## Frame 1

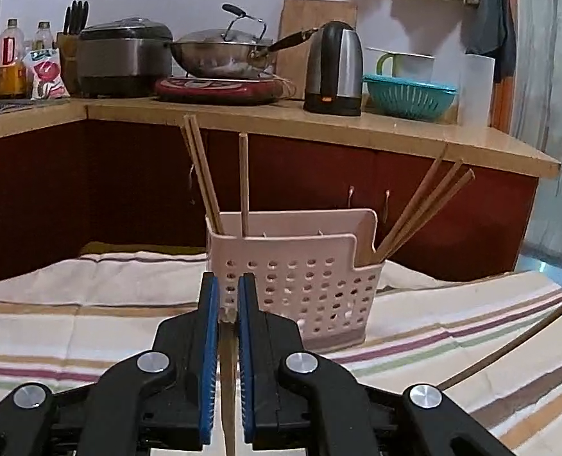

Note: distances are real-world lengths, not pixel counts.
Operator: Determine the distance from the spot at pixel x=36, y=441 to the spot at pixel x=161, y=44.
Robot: I'd say 47.0 inches.
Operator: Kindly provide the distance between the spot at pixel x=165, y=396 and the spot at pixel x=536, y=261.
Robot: My estimate is 75.3 inches.
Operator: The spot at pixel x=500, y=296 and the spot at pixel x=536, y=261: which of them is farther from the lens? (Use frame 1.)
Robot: It would be the spot at pixel x=536, y=261.
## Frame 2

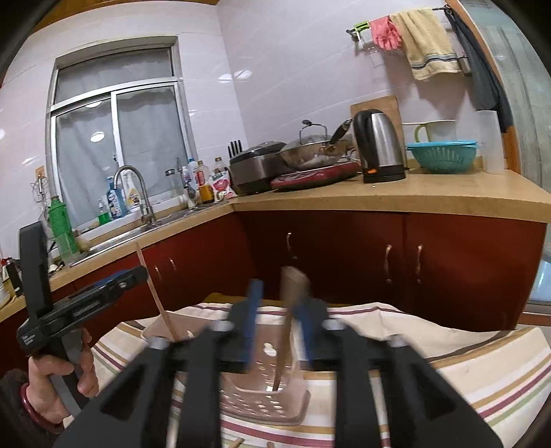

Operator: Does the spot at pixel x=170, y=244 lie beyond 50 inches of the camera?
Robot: No
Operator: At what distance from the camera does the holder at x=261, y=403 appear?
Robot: It's 6.7 inches away.
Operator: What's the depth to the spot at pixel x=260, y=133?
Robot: 57.1 inches.
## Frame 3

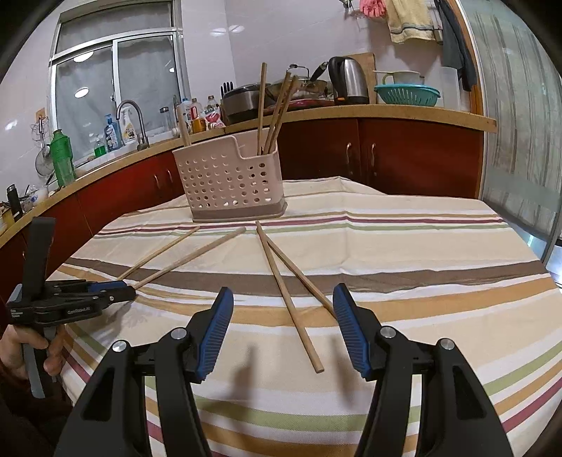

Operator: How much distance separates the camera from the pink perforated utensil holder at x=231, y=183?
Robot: Looks like 13.2 inches.
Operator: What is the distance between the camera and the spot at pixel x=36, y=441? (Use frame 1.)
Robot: It's 2.1 inches away.
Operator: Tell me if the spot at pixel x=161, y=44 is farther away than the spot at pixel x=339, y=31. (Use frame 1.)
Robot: Yes
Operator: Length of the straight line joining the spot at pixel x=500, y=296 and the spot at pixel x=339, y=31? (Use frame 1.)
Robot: Around 25.9 inches.
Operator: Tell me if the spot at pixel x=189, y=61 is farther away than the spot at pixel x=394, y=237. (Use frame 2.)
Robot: Yes
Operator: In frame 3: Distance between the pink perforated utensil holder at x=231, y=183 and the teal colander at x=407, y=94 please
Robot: ~30.4 inches
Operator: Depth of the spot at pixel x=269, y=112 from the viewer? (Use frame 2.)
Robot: About 51.3 inches from the camera.
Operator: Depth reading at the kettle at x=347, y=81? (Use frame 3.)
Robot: It's 24.4 inches away.
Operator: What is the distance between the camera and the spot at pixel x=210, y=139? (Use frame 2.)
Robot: It's roughly 55.1 inches from the lens.
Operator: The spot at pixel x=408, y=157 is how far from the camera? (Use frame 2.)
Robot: The camera is 30.7 inches from the spot at pixel x=408, y=157.
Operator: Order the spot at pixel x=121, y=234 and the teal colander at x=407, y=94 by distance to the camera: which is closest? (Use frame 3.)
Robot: the spot at pixel x=121, y=234
